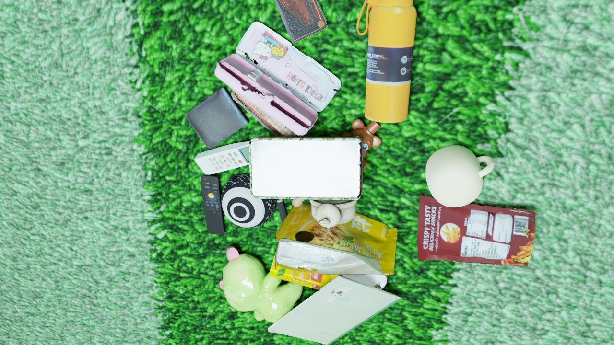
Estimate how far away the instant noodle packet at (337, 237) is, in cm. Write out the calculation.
Opposite edges: (282, 222), (395, 257)
Actual size across the line of sight: about 23.0 cm
Size in the image = sqrt((395 - 282)^2 + (257 - 222)^2) = 118 px
Focal length: about 440 px
Distance from the camera = focal length * actual size / size in the image = 440 * 23.0 / 118 = 85.8 cm
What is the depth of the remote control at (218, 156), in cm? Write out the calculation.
Opposite edges: (197, 164), (249, 150)
Actual size across the line of sight: about 11.3 cm
Size in the image = sqrt((249 - 197)^2 + (164 - 150)^2) = 54 px
Distance from the camera = focal length * actual size / size in the image = 440 * 11.3 / 54 = 92.1 cm
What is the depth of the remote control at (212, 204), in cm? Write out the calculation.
Opposite edges: (209, 175), (216, 233)
Actual size across the line of sight: about 13.0 cm
Size in the image = sqrt((216 - 209)^2 + (233 - 175)^2) = 58 px
Distance from the camera = focal length * actual size / size in the image = 440 * 13.0 / 58 = 98.6 cm
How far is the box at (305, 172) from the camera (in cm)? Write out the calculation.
Opposite edges: (249, 168), (361, 168)
Actual size across the line of sight: about 20.4 cm
Size in the image = 361 - 249 = 112 px
Distance from the camera = focal length * actual size / size in the image = 440 * 20.4 / 112 = 80.1 cm
